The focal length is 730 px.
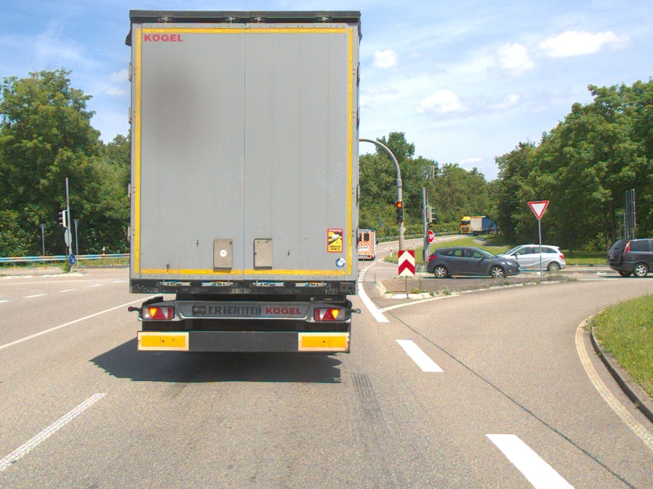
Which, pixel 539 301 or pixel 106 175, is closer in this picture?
pixel 539 301

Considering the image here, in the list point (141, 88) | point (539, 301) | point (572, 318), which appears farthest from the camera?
point (539, 301)

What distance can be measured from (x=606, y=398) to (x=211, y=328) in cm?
456

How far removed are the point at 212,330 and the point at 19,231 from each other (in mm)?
51585

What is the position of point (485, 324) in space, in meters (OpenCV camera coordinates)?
(3.12, 1.51, 14.44)

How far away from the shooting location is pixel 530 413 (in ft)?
22.5

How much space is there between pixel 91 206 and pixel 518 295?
4336cm

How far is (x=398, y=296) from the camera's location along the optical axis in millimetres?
21726

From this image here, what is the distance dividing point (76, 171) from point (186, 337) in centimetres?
5058

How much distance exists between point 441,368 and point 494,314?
26.0ft

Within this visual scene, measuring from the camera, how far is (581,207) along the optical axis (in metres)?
55.9

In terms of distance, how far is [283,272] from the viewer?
7953 mm

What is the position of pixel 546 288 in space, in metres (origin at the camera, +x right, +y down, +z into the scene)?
(7.46, 1.45, 25.01)

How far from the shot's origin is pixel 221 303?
10.1 metres

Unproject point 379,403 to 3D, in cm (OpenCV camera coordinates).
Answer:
(53, 153, 733)

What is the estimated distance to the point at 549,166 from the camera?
65.8m

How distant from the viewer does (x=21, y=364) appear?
30.6ft

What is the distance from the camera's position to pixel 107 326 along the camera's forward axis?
1408cm

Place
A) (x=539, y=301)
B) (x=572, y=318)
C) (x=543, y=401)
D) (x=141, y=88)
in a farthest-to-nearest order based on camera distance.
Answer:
(x=539, y=301)
(x=572, y=318)
(x=141, y=88)
(x=543, y=401)

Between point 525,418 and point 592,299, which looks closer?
point 525,418

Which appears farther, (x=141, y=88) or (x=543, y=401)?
(x=141, y=88)

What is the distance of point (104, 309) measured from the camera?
18118mm

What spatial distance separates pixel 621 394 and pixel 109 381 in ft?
18.2
